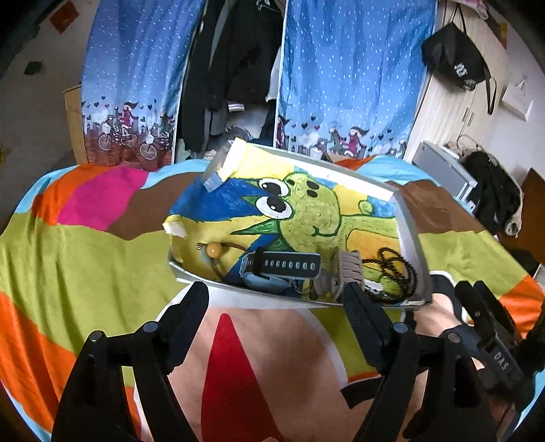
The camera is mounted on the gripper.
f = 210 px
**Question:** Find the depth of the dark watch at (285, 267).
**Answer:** 15.2 centimeters

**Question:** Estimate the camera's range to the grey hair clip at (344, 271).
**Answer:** 20.6 centimeters

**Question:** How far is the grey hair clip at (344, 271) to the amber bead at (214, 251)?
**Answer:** 14.0 centimeters

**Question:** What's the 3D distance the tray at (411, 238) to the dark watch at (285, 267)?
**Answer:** 28.1 centimeters

